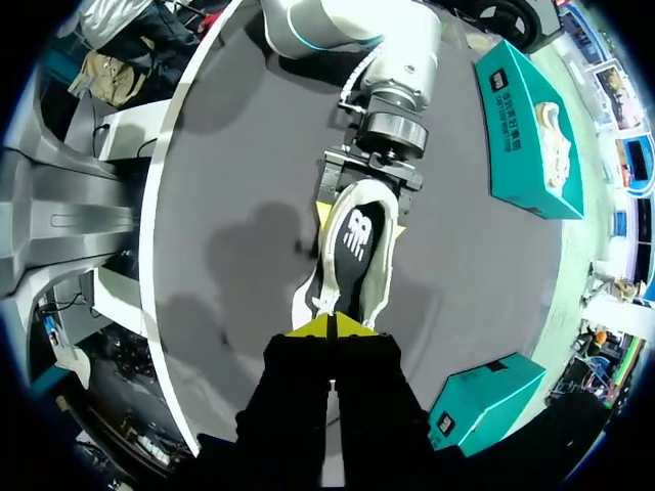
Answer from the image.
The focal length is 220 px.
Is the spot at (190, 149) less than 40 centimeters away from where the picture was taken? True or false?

True.

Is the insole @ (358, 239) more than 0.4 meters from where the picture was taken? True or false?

False.

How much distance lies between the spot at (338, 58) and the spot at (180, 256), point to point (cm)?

44.8 centimeters.

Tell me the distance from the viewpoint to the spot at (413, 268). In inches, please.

13.2 inches.

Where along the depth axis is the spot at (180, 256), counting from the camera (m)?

0.292 meters.

